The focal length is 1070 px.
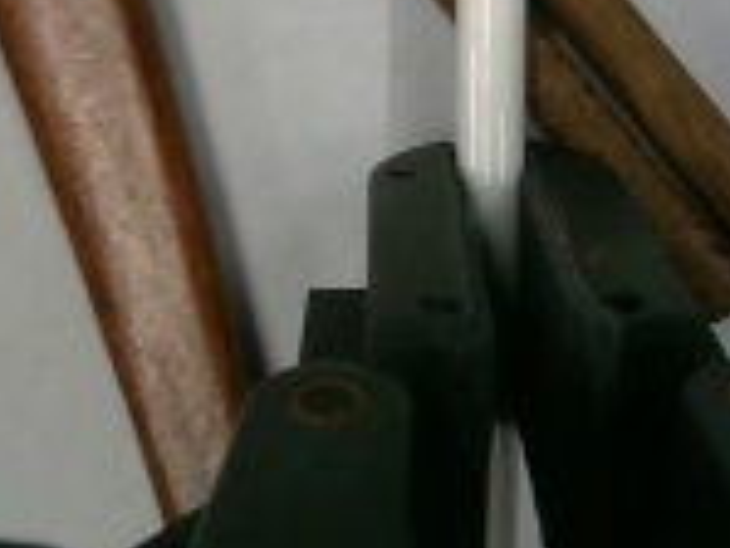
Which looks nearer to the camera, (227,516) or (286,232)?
(227,516)

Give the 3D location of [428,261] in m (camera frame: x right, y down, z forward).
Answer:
(0.005, -0.001, 0.080)

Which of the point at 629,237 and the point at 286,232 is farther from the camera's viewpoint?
the point at 286,232

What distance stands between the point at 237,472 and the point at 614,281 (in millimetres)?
30

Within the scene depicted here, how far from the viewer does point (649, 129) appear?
0.341 ft

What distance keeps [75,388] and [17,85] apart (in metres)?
0.034

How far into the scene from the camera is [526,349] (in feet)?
0.296

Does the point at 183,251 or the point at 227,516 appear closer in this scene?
the point at 227,516

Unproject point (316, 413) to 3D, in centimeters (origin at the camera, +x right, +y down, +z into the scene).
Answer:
(-0.3, 0.9, 6.8)

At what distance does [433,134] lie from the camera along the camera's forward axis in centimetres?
10.5

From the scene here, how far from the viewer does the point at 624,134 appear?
0.104m

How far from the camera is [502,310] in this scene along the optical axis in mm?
94

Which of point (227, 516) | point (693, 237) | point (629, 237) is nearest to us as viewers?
point (227, 516)

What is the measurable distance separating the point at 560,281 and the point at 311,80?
0.042 metres

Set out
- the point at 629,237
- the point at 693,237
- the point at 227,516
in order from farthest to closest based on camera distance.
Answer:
the point at 693,237 → the point at 629,237 → the point at 227,516

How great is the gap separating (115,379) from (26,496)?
0.017 metres

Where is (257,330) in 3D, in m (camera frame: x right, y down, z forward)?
(-0.011, 0.006, 0.116)

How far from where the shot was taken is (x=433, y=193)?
0.292 feet

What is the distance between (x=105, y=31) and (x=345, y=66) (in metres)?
0.024

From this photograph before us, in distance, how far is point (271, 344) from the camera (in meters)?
0.116

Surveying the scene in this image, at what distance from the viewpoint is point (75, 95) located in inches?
4.14

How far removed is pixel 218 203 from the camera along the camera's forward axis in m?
0.113

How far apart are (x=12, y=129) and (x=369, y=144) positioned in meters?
0.038
